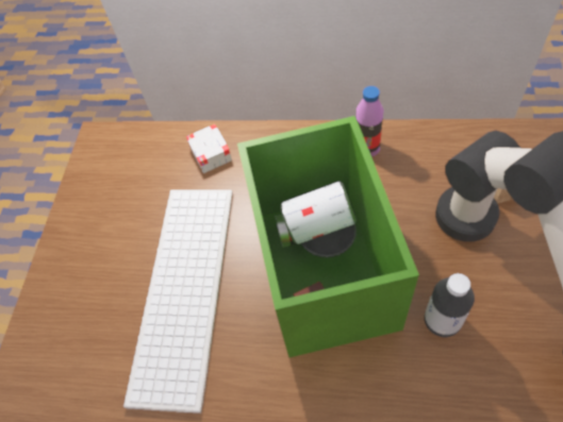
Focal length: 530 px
The distance between the lens and the box @ [209, 148] is 110.5cm.
distance from the box @ [209, 148] to the can @ [317, 213] is roughly 35.5cm
Along the optical axis, the spot at [329, 106] lies beyond the bottle @ [370, 119] by 60.2cm.
In this image, the depth of the can @ [317, 213] is roughly 85.3cm.
